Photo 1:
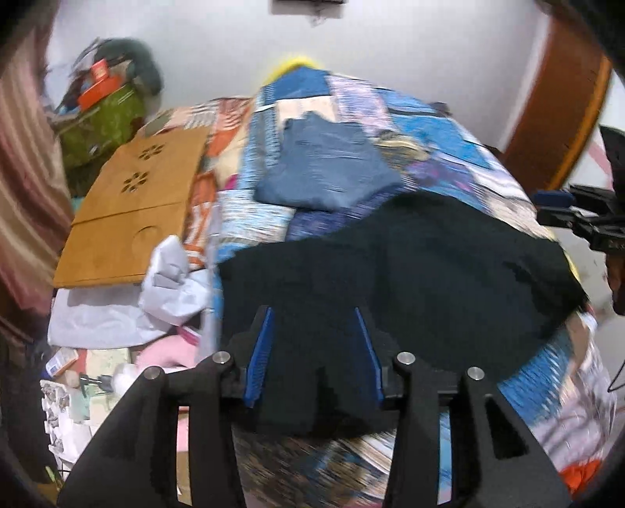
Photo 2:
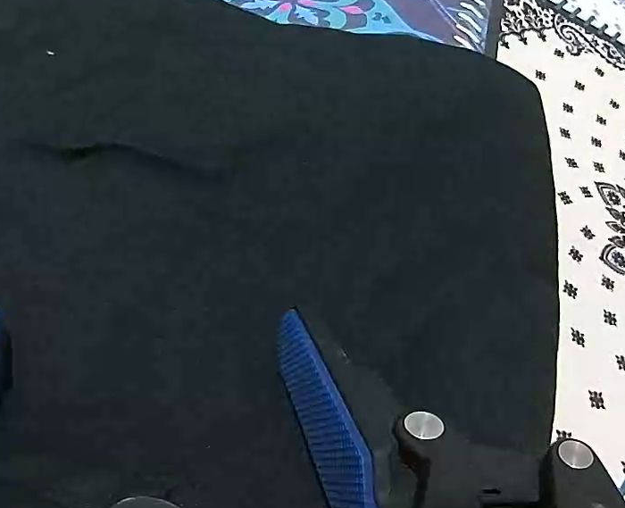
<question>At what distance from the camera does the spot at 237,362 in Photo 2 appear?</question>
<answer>0.129 metres.</answer>
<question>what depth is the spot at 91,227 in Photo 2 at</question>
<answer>0.144 metres.</answer>
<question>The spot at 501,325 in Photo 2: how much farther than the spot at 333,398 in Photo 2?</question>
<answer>0.046 metres.</answer>
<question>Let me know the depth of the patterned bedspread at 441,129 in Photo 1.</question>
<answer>0.574 metres.</answer>
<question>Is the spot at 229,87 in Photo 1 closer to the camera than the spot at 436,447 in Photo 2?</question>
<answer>No.</answer>
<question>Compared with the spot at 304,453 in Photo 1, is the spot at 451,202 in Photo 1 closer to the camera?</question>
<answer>No.</answer>
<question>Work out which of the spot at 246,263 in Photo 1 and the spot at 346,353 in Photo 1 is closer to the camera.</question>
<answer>The spot at 346,353 in Photo 1.</answer>
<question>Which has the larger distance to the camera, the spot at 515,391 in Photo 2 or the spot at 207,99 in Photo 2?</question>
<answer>The spot at 207,99 in Photo 2.</answer>
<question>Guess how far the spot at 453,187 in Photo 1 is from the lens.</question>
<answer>0.380 metres.</answer>
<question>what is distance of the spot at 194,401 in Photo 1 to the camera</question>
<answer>0.053 metres.</answer>
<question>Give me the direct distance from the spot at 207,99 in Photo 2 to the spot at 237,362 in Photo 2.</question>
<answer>0.079 metres.</answer>
